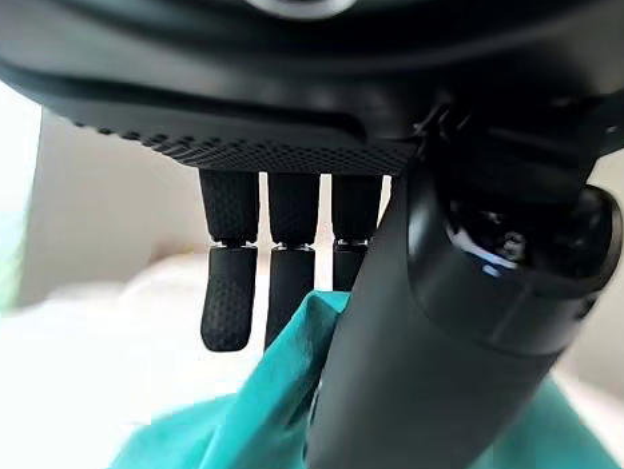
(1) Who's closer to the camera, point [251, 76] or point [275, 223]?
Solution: point [251, 76]
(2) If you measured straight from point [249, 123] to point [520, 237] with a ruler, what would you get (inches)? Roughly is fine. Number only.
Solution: 2
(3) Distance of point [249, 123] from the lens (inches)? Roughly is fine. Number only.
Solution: 3
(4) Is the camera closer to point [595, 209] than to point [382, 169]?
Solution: Yes.
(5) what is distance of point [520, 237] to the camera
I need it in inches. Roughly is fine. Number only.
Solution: 2
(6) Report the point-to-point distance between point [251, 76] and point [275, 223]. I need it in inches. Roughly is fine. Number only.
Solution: 4
